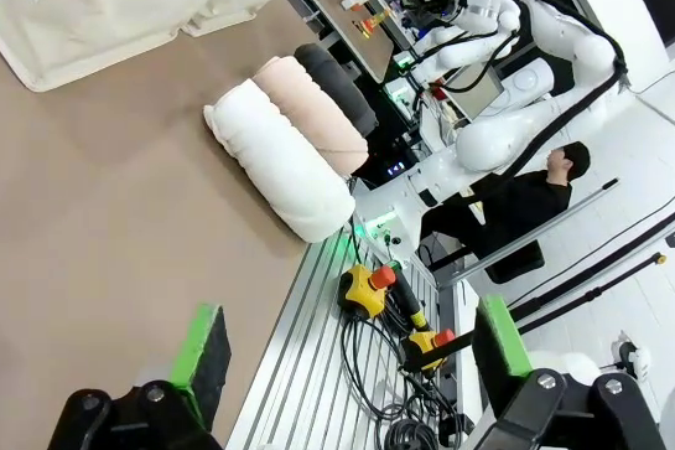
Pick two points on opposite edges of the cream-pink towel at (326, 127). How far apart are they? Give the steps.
Real size ~ 21.1 cm
Edges: (267, 62), (361, 165)
Size in the image = sqrt((361 - 267)**2 + (165 - 62)**2) = 139 px
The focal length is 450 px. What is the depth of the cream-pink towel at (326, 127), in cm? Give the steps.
Distance from the camera = focal length * real size / size in the image = 450 * 21.1 / 139 = 68.3 cm
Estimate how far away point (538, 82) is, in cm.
406.4
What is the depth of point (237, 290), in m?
0.416
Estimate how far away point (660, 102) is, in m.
3.669
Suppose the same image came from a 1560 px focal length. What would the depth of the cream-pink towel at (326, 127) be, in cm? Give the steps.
Distance from the camera = focal length * real size / size in the image = 1560 * 21.1 / 139 = 236.8 cm
